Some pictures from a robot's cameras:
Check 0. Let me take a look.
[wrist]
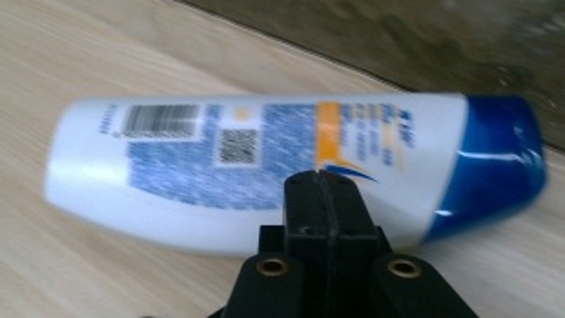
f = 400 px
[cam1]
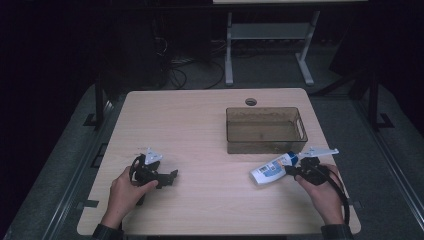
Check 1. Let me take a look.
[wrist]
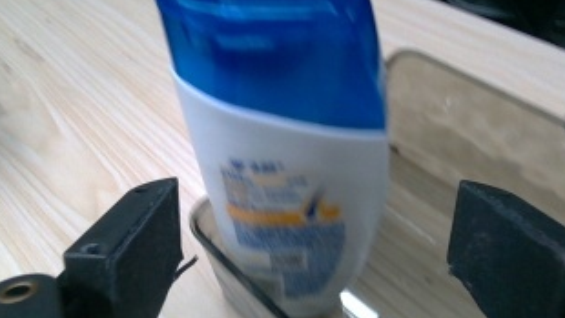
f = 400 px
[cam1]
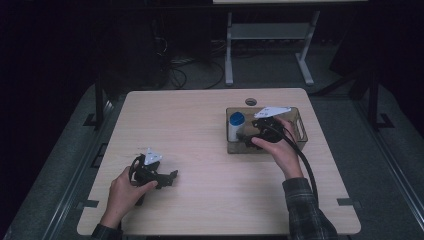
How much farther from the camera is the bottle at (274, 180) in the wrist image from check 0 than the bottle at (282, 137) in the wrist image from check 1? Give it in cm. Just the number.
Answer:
3.3
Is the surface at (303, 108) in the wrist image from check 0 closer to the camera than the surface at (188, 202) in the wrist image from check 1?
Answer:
yes
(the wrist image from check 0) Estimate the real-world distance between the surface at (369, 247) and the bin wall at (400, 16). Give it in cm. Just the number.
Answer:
10.4
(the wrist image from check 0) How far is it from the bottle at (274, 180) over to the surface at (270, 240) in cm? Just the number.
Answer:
4.4
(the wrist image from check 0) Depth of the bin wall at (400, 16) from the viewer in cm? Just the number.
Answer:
14.8
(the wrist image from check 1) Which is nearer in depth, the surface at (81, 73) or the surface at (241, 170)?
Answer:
surface at (241, 170)
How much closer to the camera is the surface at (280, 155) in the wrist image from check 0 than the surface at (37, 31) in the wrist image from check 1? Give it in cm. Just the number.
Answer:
23.7
